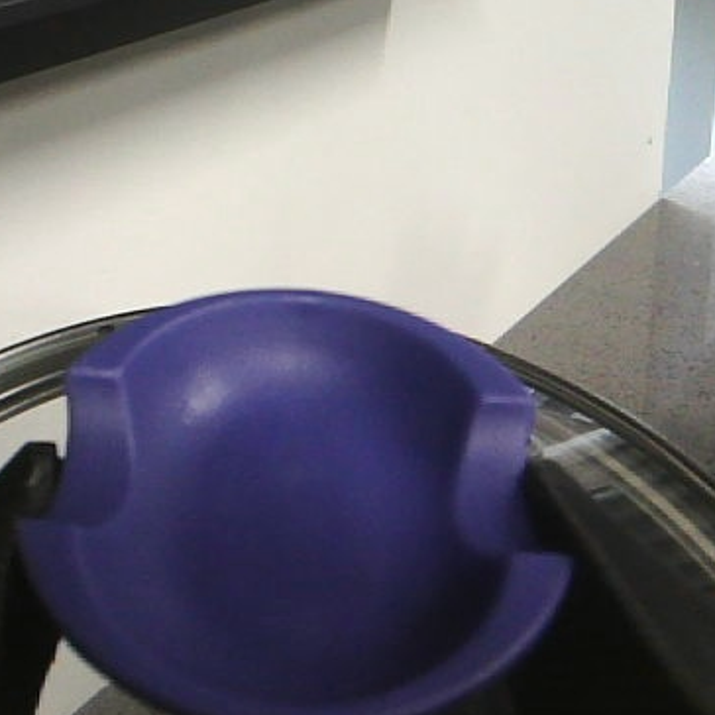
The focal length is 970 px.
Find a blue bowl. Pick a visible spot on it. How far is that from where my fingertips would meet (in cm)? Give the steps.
Where the fingertips would meet: at (288, 518), depth ~ 11.6 cm
Blue bowl: at (283, 543), depth ~ 10.9 cm
Ahead = object depth - fingertip depth = 10.9 - 11.6 = -0.7 cm
Right of the fingertips ~ -0.1 cm
Down from the fingertips ~ 0.1 cm
Distance = sqrt(ahead**2 + right**2 + down**2) = sqrt((-0.7)**2 + (-0.1)**2 + 0.1**2) = 0.7 cm
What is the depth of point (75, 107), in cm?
37.7
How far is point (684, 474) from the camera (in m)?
0.17
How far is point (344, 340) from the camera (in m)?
0.13
